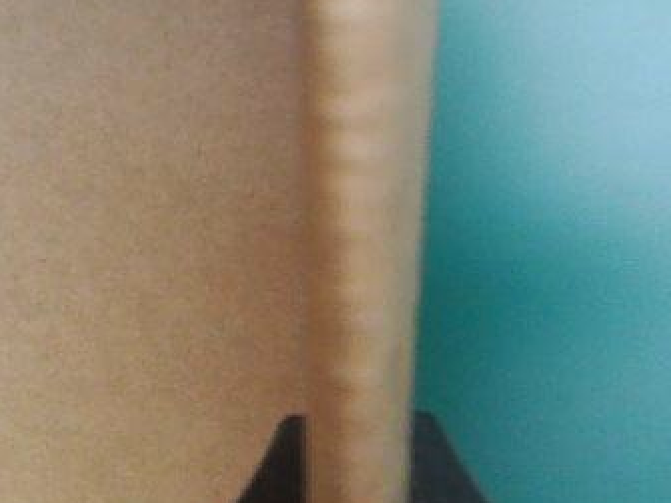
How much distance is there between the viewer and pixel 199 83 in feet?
0.480

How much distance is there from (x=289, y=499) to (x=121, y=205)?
71 mm

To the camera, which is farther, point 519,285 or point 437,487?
point 519,285

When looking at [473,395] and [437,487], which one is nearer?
[437,487]

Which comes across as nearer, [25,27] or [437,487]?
[437,487]

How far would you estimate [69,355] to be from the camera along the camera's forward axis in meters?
0.160

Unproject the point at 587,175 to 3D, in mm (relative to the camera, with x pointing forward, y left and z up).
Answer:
(169, -43, 13)

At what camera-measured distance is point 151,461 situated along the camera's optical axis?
166mm

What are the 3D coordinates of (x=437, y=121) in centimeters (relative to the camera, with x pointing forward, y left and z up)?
(16.9, -1.8, 2.2)

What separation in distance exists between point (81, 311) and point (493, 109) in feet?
0.250

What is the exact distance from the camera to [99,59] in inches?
5.71

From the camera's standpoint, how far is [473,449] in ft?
0.592

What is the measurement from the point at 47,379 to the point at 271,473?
0.072 m

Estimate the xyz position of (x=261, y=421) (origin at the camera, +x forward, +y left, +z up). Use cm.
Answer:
(16.3, 1.2, -2.8)

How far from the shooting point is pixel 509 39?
16.6cm

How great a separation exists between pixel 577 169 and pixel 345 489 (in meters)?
0.107

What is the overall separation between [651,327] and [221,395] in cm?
7.5

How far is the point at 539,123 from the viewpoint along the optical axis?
168 mm

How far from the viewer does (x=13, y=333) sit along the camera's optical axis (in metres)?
0.159

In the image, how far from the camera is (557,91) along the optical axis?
16.7cm
